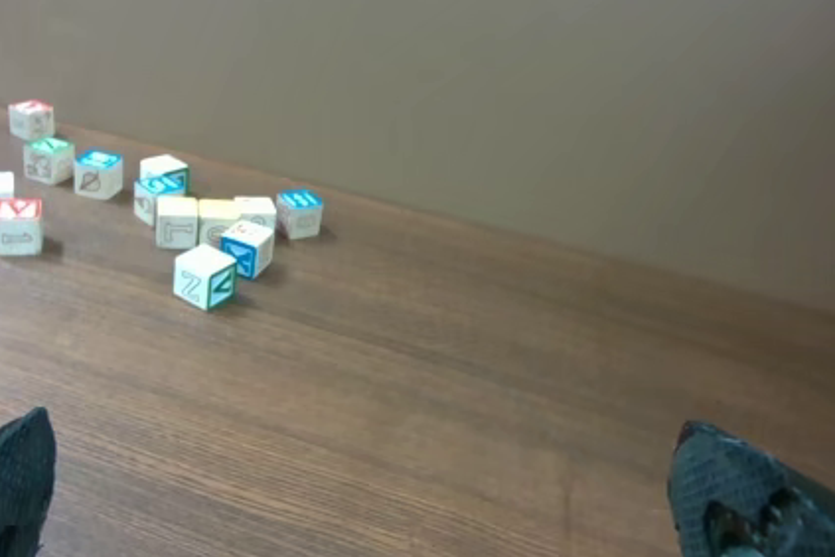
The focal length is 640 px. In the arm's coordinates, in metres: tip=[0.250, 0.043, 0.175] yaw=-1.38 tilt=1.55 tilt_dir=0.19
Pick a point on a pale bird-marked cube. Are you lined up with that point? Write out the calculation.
Pale bird-marked cube: at (204, 275)
Going straight down, the gripper lands: below the image
Gap right in the image ≈ -0.078 m
Gap up in the image ≈ 0.291 m
Image right, in the arm's axes = (cos(yaw), sin(yaw)) = (cos(-1.38), sin(-1.38)) = (0.190, -0.982)
Image up, in the arm's axes = (-sin(yaw), cos(yaw)) = (0.982, 0.190)
Move = gap right × image right + gap up × image up = -0.078 × (0.190, -0.982) + 0.291 × (0.982, 0.190) = (0.271, 0.132) m
Goal = tip + move = (0.250, 0.043) + (0.271, 0.132) = (0.521, 0.175) m
Distance to move = √(0.271² + 0.132²) = 0.301 m
Lined up (within 0.02 m)? 0.301 ≥ 0.02, so no
